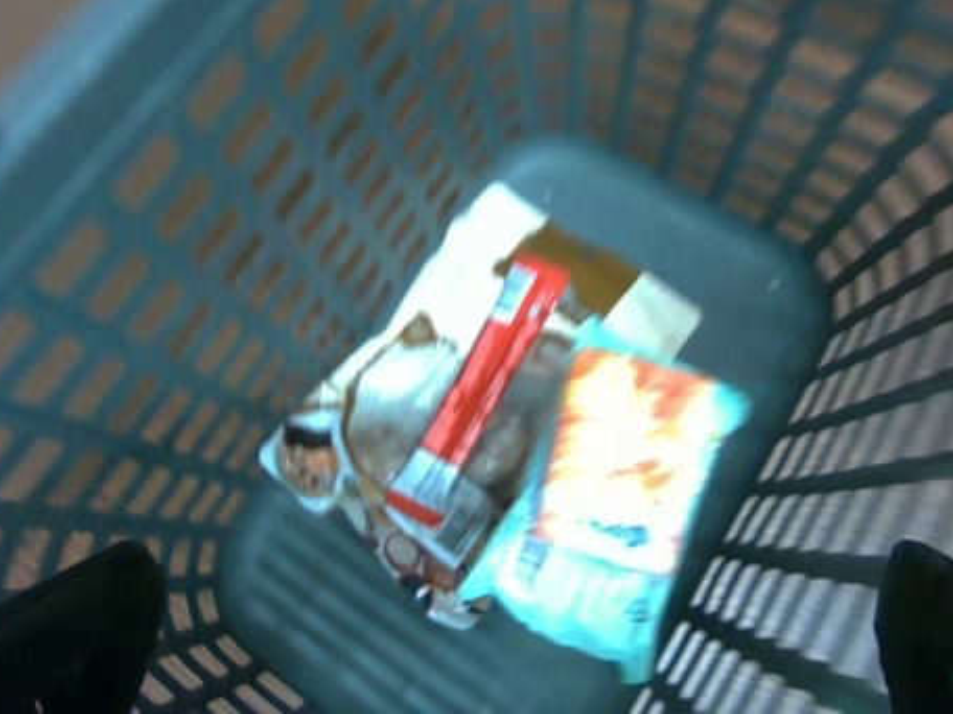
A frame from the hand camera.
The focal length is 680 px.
**Question:** In 3D, how far are the fingertips from the white barcode label at (519,278)?
**Answer:** The fingertips are 302 mm from the white barcode label at (519,278).

**Question:** Measure how far the basket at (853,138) is from the gripper's fingertips.
**Answer:** Around 303 mm to the basket.

